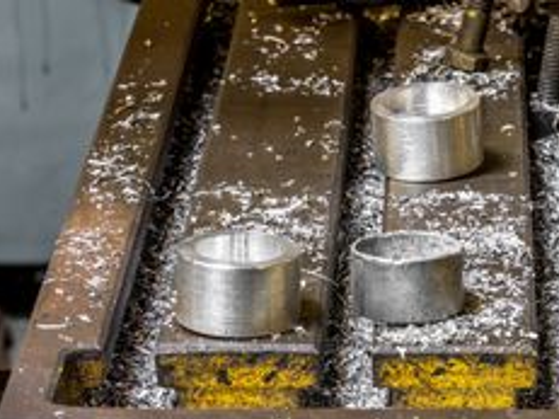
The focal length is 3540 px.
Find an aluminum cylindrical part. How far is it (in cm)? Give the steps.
Pixel: (238, 284)
Edges: (175, 287), (301, 282)
Size in pixels = sqrt((301 - 175)^2 + (287 - 282)^2) = 126 px
Real size: about 4.7 cm
Distance from the camera = focal length * real size / size in pixels = 3540 * 4.7 / 126 = 132.0 cm
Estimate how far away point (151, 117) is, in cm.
151.5
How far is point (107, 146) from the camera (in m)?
1.486
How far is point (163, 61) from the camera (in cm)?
157.8
